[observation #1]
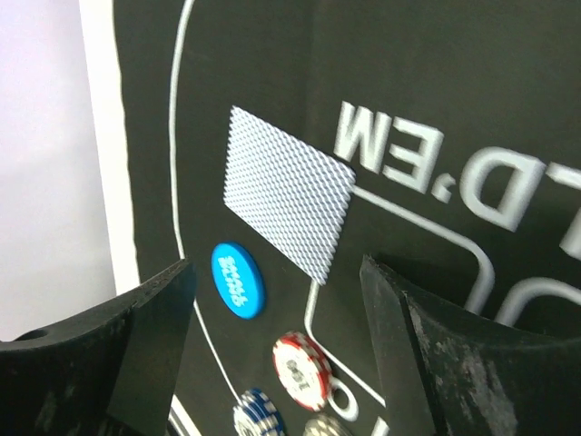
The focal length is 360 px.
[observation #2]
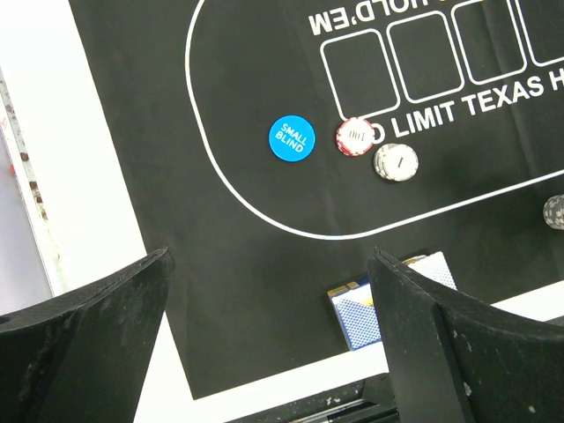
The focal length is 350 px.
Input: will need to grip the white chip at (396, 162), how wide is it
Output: 4.8cm.
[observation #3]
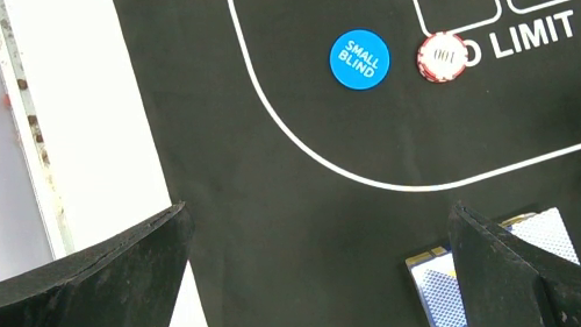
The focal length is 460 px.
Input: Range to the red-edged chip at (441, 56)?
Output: 38.1cm.
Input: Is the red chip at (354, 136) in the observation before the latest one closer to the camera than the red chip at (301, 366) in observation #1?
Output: No.
